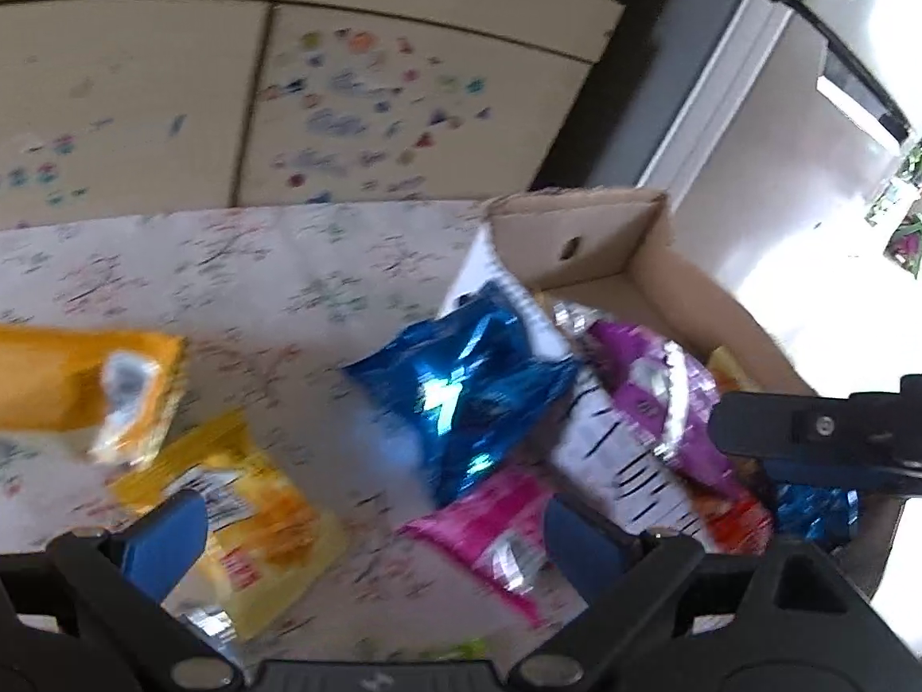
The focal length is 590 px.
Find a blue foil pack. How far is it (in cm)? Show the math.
Position in the image: (464, 379)
Opposite edges: (429, 320), (514, 445)
Span in pixels = sqrt((514 - 429)^2 + (445 - 320)^2) = 151 px
Actual span ≈ 7.3 cm
Distance = focal length * actual span / span in pixels = 590 * 7.3 / 151 = 28.5 cm
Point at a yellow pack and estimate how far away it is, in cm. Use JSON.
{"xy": [270, 541], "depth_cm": 22.0}
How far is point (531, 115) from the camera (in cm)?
43.4
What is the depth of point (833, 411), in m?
0.120
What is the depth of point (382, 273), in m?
0.383
